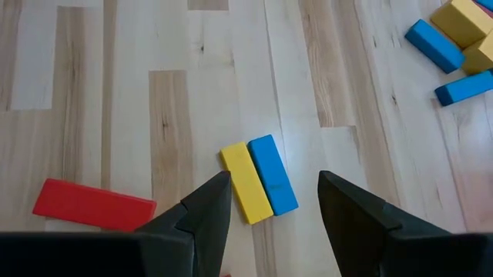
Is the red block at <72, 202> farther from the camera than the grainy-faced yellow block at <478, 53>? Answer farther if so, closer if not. closer
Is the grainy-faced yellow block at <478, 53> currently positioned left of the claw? no
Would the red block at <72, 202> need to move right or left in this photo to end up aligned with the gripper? right
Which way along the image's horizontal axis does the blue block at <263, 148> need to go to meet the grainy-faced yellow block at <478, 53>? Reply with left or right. right
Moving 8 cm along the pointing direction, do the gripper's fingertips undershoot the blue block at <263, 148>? yes
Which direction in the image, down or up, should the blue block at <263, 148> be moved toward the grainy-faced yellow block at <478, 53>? up
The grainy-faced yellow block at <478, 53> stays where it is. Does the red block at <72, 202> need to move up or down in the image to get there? up
